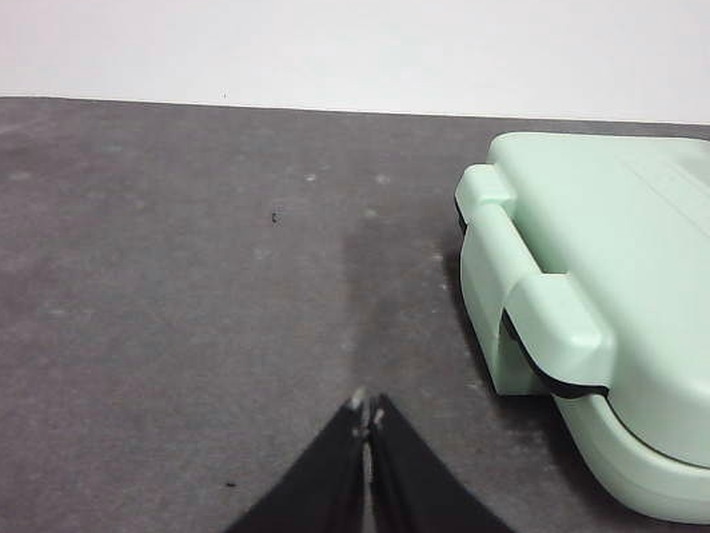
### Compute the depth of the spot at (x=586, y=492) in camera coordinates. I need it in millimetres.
258 mm.

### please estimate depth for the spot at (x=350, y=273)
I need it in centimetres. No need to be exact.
40 cm.

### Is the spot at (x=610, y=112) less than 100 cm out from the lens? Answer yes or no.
Yes.

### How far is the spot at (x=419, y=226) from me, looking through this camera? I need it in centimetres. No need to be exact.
46 cm.

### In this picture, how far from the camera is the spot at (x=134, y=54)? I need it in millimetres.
653 mm.

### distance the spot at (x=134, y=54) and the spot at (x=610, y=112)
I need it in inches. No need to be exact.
22 in.

